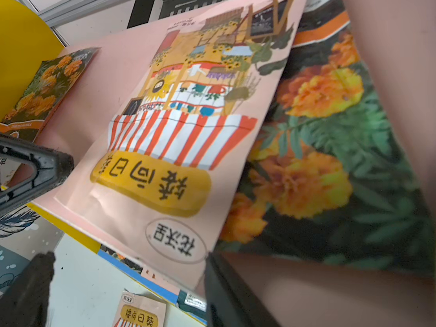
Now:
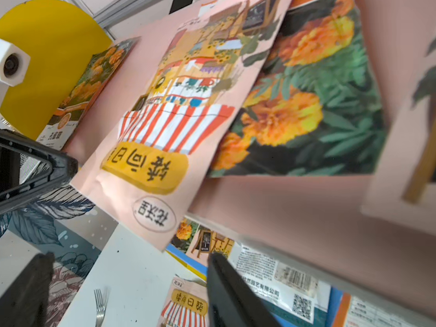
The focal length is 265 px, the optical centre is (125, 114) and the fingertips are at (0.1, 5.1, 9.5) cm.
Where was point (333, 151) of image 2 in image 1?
[375, 237]
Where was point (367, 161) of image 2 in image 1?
[421, 256]
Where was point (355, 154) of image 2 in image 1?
[403, 245]
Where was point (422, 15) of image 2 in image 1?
[431, 82]
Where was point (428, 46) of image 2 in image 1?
out of view
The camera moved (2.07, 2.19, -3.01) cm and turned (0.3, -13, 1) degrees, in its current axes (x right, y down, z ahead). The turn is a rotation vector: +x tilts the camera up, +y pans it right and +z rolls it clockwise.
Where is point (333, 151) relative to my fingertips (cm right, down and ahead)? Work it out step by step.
Match in image 1: (375, 237)
Lens distortion: small
With the camera's turn undone = (375, 237) rotated by (-0.3, 13, -1) degrees = (527, 271)
Parallax in x = 527 - 333 = 194 px
Pixels from centre = 527 - 125 = 402 px
Depth = (focal length × move right - pixels from centre × move ahead) / parallax = (265 × 2.07 - 402 × (-3.01)) / 194 = (548.55 - (-1210.02)) / 194 = 1758.57 / 194 = 9.1 cm
Right of the camera = (x - centre x) × depth / focal length = (333 - 125) × 9.1 / 265 = 7.1 cm
Down from the camera = (y - centre y) × depth / focal length = (151 - 114) × 9.1 / 265 = 1.3 cm
Offset = (right, down, depth) - fingertips = (7.1, 1.3, 9.1) - (0.1, 5.1, 9.5) = (7.0, -3.8, -0.4) cm
Between the fingers? no
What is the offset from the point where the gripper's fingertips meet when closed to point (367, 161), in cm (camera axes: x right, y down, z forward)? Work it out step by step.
Match in image 1: (421, 256)
Lens distortion: small
With the camera's turn undone = (421, 256) rotated by (-0.3, 13, -1) degrees = (612, 305)
Parallax in x = 612 - 367 = 245 px
Pixels from centre = 612 - 125 = 487 px
Depth = (focal length × move right - pixels from centre × move ahead) / parallax = (265 × 2.07 - 487 × (-3.01)) / 245 = (548.55 - (-1465.87)) / 245 = 2014.42 / 245 = 8.2 cm
Right of the camera = (x - centre x) × depth / focal length = (367 - 125) × 8.2 / 265 = 7.5 cm
Down from the camera = (y - centre y) × depth / focal length = (161 - 114) × 8.2 / 265 = 1.5 cm
Offset = (right, down, depth) - fingertips = (7.5, 1.5, 8.2) - (0.1, 5.1, 9.5) = (7.4, -3.6, -1.3) cm
Between the fingers? no
